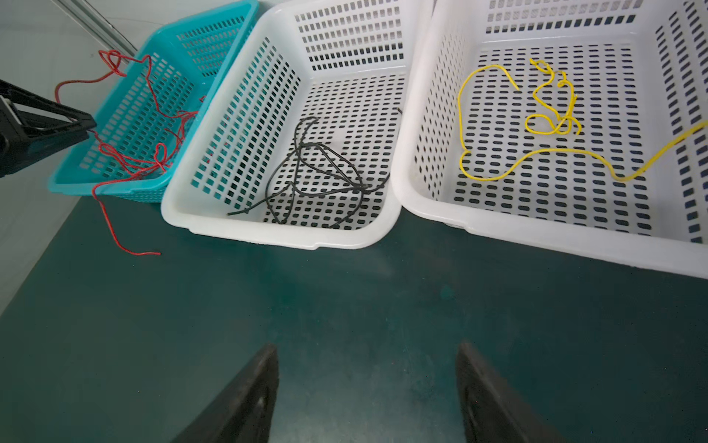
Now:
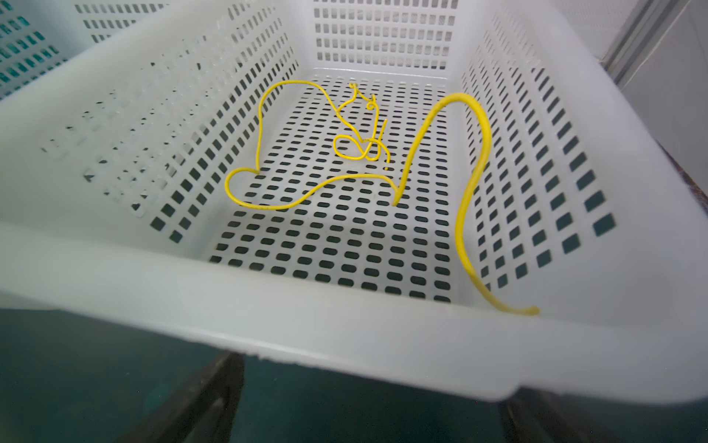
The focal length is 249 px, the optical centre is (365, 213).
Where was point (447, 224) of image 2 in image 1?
[645, 188]
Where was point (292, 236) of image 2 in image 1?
[507, 199]
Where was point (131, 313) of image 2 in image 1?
[559, 246]
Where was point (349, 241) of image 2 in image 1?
[555, 203]
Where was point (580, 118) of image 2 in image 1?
out of view
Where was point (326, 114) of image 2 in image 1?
[505, 92]
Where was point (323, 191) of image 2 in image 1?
[523, 163]
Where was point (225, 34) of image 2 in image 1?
[448, 46]
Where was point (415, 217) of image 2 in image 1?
[613, 183]
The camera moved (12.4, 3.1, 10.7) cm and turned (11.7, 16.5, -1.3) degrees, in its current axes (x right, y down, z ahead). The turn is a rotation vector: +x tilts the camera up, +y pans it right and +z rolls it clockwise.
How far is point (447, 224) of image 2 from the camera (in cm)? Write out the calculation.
Same point in image 1: (645, 188)
Lens distortion: small
Corrected for the turn = (645, 188) rotated by (-11.7, -16.5, 1.3) degrees = (520, 244)
Shift in x = 520 - 447 = 73 px
Pixels from centre = 520 - 365 = 155 px
Depth = (focal length × move right - pixels from centre × move ahead) / shift = (249 × 12.4 - 155 × 10.7) / 73 = (3087.6 - 1658.5) / 73 = 1429.1 / 73 = 19.6 cm
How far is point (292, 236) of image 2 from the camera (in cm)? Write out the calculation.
Same point in image 1: (507, 199)
Lens distortion: small
Corrected for the turn = (507, 199) rotated by (-11.7, -16.5, 1.3) degrees = (424, 251)
Shift in x = 424 - 292 = 132 px
Pixels from centre = 424 - 365 = 59 px
Depth = (focal length × move right - pixels from centre × move ahead) / shift = (249 × 12.4 - 59 × 10.7) / 132 = (3087.6 - 631.3) / 132 = 2456.3 / 132 = 18.6 cm
